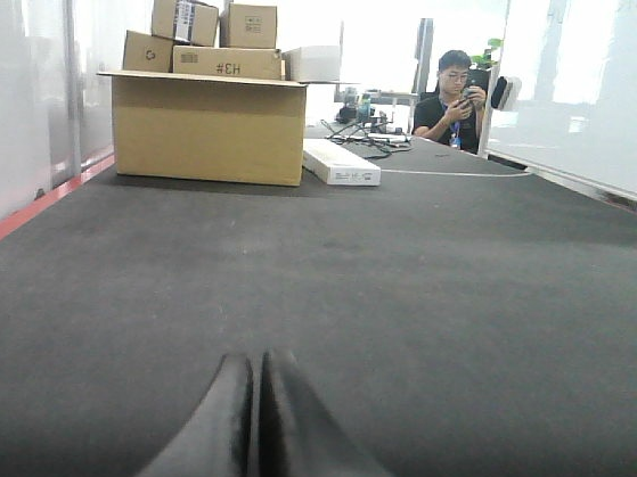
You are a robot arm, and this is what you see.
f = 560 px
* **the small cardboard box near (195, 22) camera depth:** 54.1 inches
